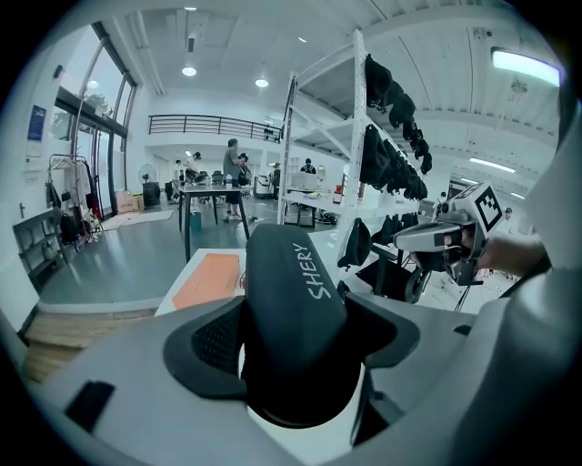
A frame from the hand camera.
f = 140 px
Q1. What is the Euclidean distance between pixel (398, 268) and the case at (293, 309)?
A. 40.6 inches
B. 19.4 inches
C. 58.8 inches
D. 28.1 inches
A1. C

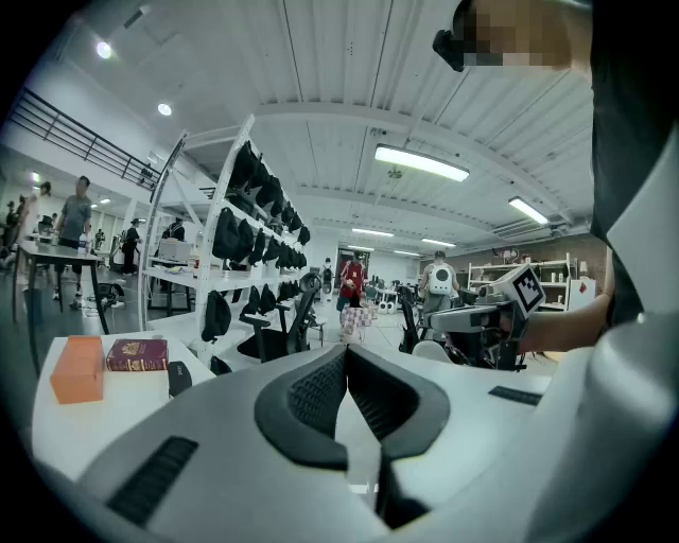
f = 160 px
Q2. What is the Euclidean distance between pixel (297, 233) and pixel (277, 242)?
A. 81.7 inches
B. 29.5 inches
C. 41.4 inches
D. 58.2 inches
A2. C

